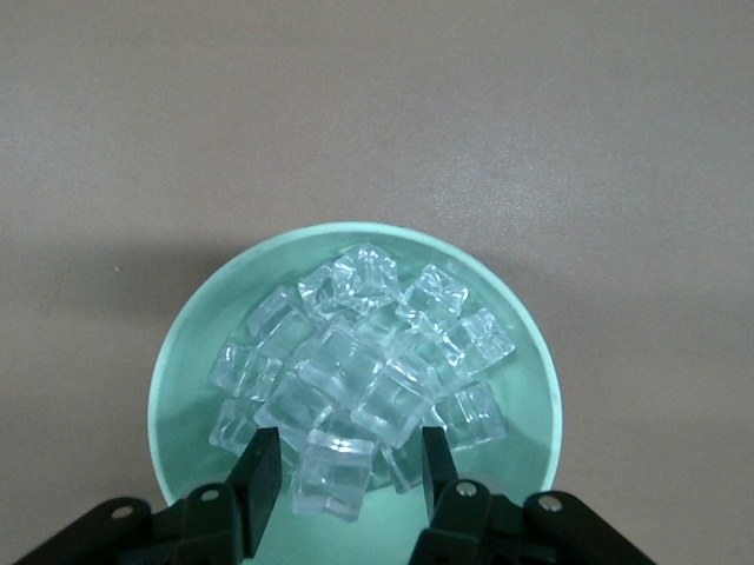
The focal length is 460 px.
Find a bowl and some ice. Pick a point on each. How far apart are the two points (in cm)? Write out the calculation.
Bowl: pixel (516, 465), depth ≈ 15.3 cm
Ice: pixel (331, 479), depth ≈ 15.8 cm
Difference in the image plane ≈ 6.3 cm
Depth difference = 15.8 - 15.3 = 0.5 cm
Total distance = √(difference in the image plane² + depth difference²) = √(6.3² + 0.5²) = 6.3 cm
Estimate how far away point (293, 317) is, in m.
0.170
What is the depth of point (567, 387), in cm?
19.7
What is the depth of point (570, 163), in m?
0.188
